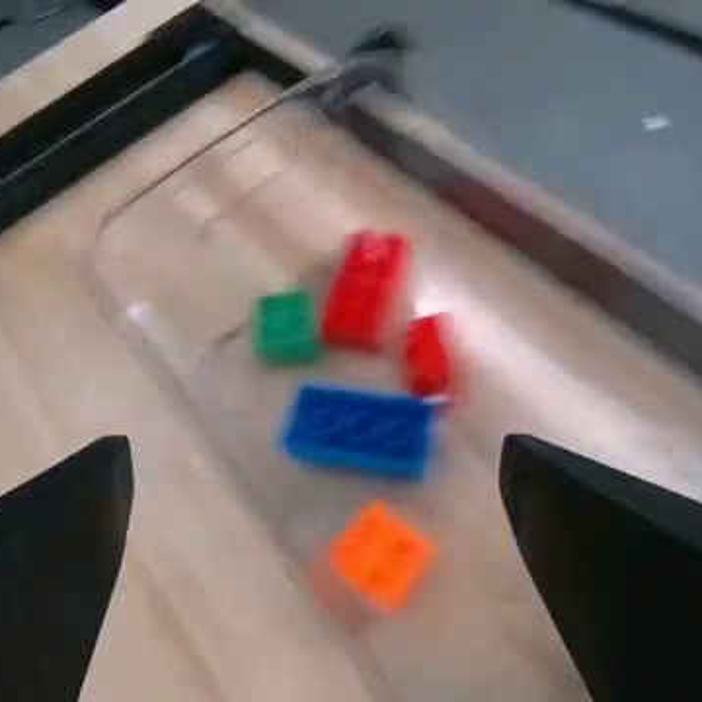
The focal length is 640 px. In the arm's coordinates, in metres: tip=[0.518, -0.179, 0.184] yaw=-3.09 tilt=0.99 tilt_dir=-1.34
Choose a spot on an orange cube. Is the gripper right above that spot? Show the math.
Orange cube: pixel (379, 552)
Going straight down, the gripper lands at: (405, 650)
Error right in the picture ~ -0.005 m
Error up in the picture ~ 0.035 m
Picture right, in the arm's axes = (cos(yaw), sin(yaw)) = (cos(-3.09), sin(-3.09)) = (-0.999, -0.052)
Picture up, in the arm's axes = (-sin(yaw), cos(yaw)) = (0.052, -0.999)
Move = error right * picture right + error up * picture up = -0.005 * (-0.999, -0.052) + 0.035 * (0.052, -0.999) = (0.007, -0.035) m
Goal = tip + move = (0.518, -0.179) + (0.007, -0.035) = (0.525, -0.214) m
Length of the move = sqrt(0.007**2 + (-0.035)**2) = 0.036 m
Lined up (within 0.02 m)? 0.036 >= 0.02, so no
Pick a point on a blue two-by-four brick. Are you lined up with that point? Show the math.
Blue two-by-four brick: pixel (357, 429)
Going straight down, the gripper lands at: (405, 650)
Error right in the picture ~ -0.008 m
Error up in the picture ~ 0.089 m
Picture right, in the arm's axes = (cos(yaw), sin(yaw)) = (cos(-3.09), sin(-3.09)) = (-0.999, -0.052)
Picture up, in the arm's axes = (-sin(yaw), cos(yaw)) = (0.052, -0.999)
Move = error right * picture right + error up * picture up = -0.008 * (-0.999, -0.052) + 0.089 * (0.052, -0.999) = (0.013, -0.088) m
Goal = tip + move = (0.518, -0.179) + (0.013, -0.088) = (0.531, -0.267) m
Length of the move = sqrt(0.013**2 + (-0.088)**2) = 0.089 m
Lined up (within 0.02 m)? 0.089 >= 0.02, so no
